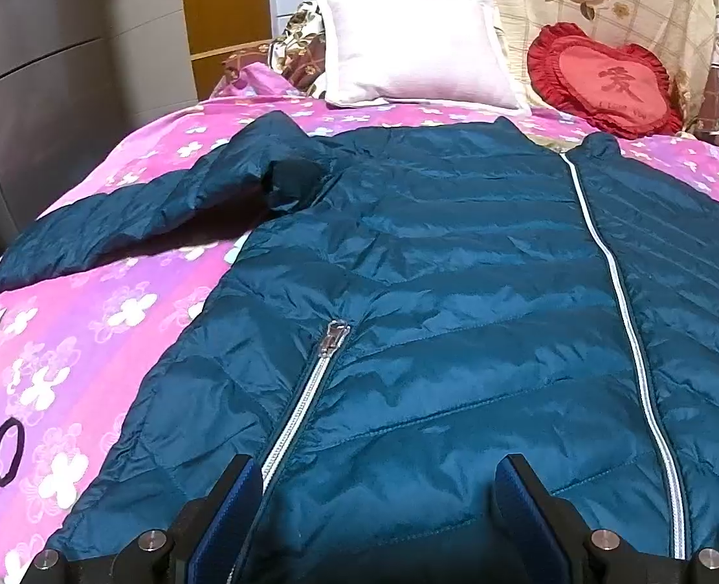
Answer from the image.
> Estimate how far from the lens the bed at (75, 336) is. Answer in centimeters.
25.8
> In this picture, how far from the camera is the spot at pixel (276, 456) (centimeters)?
15.5
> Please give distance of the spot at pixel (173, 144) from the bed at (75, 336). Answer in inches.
17.1
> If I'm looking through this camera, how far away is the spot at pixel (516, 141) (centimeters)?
43.5
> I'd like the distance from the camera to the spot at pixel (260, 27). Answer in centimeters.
107.3
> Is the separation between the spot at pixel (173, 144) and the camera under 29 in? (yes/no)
Yes.
